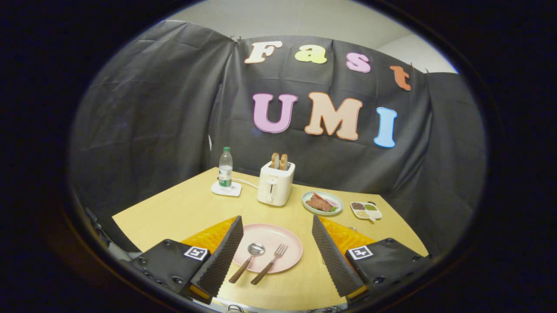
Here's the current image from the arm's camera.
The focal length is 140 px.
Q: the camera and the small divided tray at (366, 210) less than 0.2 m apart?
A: no
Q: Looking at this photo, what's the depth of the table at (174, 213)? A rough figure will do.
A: 37 cm
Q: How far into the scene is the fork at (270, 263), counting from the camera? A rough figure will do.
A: 26 cm
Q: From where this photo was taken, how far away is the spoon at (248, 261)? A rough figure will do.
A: 25 cm
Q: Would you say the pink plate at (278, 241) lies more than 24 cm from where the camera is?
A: yes
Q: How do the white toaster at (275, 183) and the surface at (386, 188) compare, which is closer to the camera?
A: the white toaster at (275, 183)
